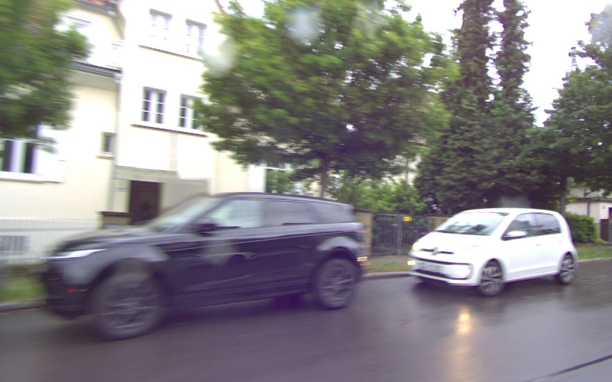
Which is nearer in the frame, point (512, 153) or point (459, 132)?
point (512, 153)

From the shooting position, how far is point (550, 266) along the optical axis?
7190 millimetres

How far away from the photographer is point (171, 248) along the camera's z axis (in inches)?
176

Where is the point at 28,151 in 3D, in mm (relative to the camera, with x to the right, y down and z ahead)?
(-9852, -1351, 14489)

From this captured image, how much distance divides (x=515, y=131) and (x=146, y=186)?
44.5 feet

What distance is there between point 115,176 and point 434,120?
9.26m

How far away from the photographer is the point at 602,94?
39.1ft

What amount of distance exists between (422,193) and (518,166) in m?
4.02

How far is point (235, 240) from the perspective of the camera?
5.04 metres

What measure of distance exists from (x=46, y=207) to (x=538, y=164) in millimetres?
18313

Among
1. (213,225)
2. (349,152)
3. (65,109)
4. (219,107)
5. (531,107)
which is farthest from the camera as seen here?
(531,107)

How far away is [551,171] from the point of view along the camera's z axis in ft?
53.3

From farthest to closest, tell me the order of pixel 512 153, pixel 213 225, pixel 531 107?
pixel 531 107 > pixel 512 153 > pixel 213 225

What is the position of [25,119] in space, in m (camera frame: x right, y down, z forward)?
(-4.61, -1.13, 6.70)

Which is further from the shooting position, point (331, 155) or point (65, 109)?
point (331, 155)

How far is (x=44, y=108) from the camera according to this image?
671 centimetres

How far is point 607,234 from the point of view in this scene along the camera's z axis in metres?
19.4

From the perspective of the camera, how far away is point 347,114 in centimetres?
858

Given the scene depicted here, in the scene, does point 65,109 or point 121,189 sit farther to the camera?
point 121,189

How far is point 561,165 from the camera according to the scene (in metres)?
14.2

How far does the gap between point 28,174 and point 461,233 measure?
11.9 meters

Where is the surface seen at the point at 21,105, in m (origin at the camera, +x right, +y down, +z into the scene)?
(-4.56, -1.31, 6.54)

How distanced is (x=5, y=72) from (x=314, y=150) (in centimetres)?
566
